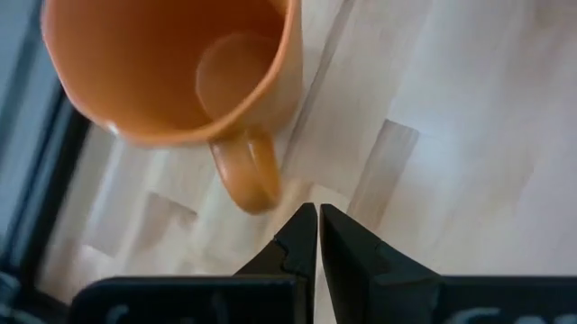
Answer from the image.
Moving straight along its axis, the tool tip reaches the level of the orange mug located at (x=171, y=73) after 3.0 inches.
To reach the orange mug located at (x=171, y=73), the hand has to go left.
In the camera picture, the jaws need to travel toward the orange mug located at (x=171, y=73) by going up.
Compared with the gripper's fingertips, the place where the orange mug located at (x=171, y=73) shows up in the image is higher.
